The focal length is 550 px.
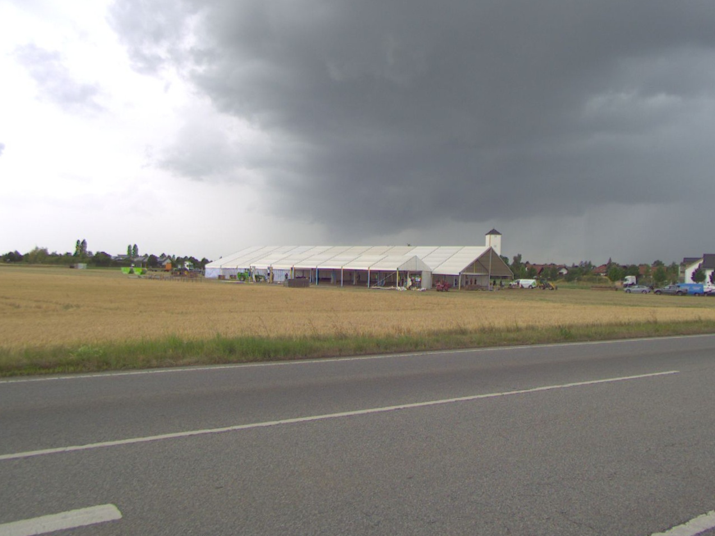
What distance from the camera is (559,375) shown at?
9086 millimetres

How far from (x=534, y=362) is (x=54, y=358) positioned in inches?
329

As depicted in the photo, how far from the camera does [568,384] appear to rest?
322 inches

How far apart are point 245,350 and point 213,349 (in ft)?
1.98

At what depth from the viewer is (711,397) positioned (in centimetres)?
763

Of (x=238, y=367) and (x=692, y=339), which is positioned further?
(x=692, y=339)

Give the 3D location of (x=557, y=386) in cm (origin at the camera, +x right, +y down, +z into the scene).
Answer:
(280, 161, 802)

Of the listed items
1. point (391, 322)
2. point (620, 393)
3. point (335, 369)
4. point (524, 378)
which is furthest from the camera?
point (391, 322)

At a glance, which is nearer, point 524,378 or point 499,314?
point 524,378

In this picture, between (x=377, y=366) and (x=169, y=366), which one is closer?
(x=169, y=366)

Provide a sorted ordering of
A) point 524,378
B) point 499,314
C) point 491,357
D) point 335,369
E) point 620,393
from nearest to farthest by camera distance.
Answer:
point 620,393 → point 524,378 → point 335,369 → point 491,357 → point 499,314

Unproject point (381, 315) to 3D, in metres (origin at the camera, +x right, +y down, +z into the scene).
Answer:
(0.85, 1.67, 20.43)

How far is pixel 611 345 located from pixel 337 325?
23.0ft

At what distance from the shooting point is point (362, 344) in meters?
11.8

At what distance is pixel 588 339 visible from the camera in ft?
48.2

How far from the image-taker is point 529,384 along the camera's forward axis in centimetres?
814

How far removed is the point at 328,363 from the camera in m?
9.56

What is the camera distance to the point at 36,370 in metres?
8.04

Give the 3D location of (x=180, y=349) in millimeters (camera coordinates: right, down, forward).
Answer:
(-3284, 1460, 10023)

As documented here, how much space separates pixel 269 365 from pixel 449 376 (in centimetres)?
296

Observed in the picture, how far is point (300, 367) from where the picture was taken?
9088mm

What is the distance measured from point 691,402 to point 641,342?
764cm

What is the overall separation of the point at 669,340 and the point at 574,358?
5528mm
